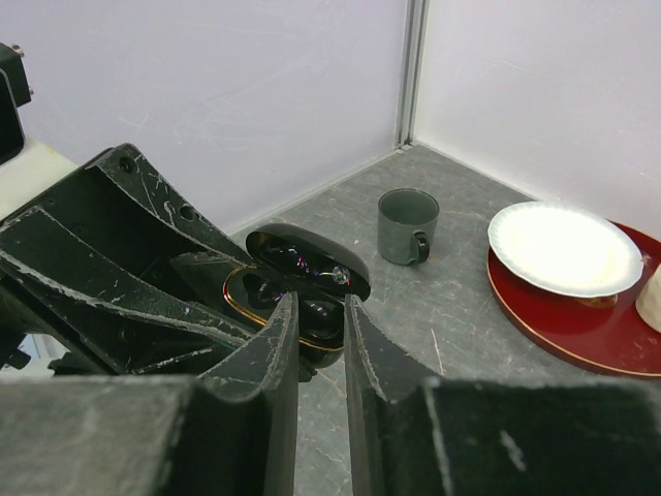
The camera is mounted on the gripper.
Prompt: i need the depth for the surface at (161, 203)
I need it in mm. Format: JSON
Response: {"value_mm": 178}

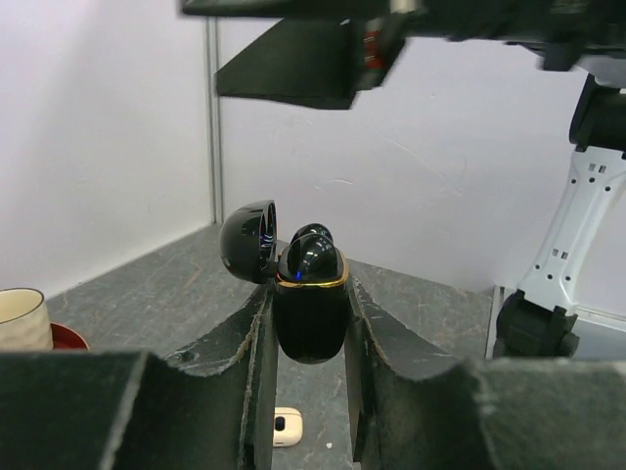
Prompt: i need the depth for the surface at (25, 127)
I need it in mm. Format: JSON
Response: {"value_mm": 606}

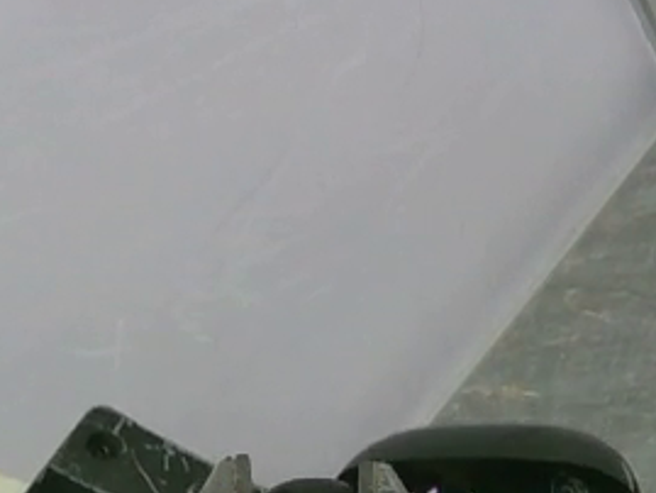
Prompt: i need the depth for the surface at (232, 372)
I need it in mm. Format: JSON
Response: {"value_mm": 710}

